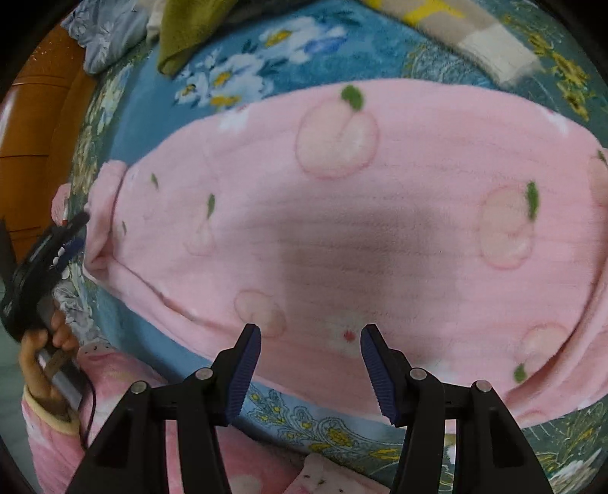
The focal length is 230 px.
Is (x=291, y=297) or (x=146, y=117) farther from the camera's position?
(x=146, y=117)

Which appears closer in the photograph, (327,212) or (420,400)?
(420,400)

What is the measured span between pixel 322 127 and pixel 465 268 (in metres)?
0.128

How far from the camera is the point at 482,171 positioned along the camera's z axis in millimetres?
102

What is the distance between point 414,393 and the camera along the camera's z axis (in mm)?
67

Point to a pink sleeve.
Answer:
(57, 450)

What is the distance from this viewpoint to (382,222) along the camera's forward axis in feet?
0.432

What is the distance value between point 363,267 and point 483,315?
0.085m

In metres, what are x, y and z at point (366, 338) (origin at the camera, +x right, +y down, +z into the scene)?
(0.029, 0.037, 0.107)

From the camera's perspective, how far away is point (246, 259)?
17.3cm

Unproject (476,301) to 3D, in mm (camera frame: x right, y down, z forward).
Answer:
(103, 24, 112)

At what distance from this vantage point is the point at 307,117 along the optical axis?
14.4cm

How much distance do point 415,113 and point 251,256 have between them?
15.3 centimetres

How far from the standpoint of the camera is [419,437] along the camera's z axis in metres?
0.045

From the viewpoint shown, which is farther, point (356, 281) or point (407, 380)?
point (356, 281)

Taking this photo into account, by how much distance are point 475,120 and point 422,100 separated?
38mm

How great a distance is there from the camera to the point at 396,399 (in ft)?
0.219

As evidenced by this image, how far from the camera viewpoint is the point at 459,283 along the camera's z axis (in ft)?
0.380
